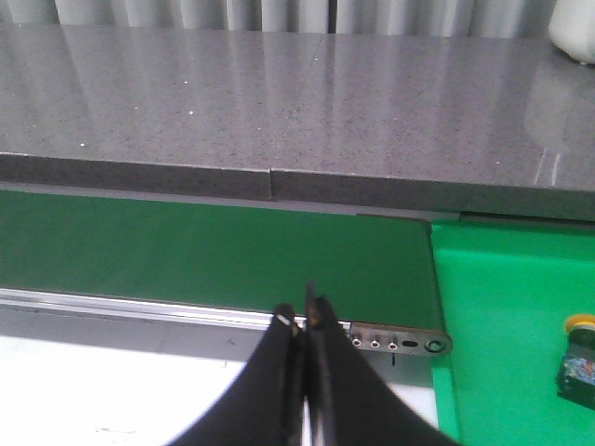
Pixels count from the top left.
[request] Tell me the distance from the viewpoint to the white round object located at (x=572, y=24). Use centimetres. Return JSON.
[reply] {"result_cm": 80.2}
